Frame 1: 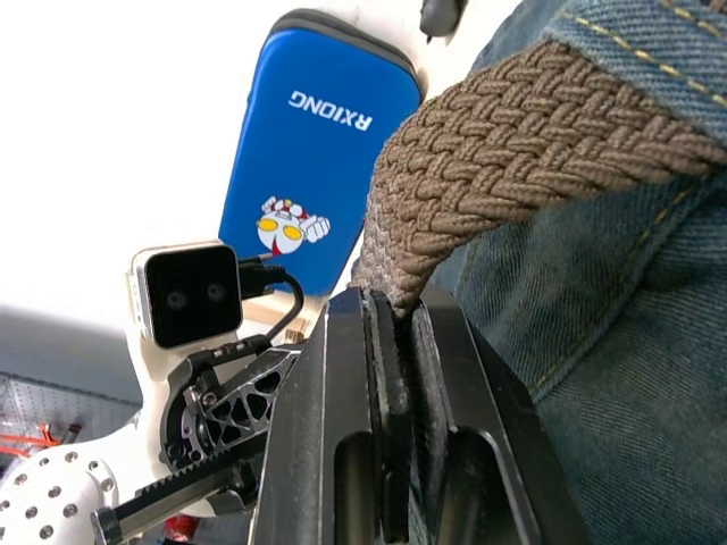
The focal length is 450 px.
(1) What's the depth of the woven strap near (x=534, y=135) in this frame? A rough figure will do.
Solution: 7 cm
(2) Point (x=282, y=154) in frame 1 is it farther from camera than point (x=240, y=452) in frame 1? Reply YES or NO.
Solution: YES
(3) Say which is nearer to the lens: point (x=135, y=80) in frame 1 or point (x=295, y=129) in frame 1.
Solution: Point (x=295, y=129) in frame 1
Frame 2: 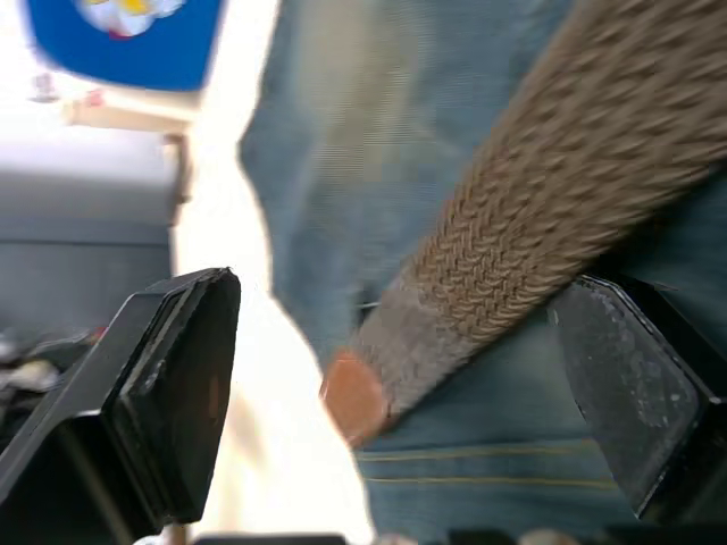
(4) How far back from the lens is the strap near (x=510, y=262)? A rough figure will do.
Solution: 9 cm
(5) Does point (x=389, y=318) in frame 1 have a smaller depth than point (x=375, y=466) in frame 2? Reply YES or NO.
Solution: YES
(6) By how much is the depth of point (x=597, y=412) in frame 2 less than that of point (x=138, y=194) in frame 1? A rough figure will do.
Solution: 74 cm
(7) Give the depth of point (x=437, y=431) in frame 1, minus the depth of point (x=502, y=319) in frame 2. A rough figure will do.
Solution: -4 cm
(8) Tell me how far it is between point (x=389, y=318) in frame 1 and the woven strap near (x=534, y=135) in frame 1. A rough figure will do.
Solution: 4 cm
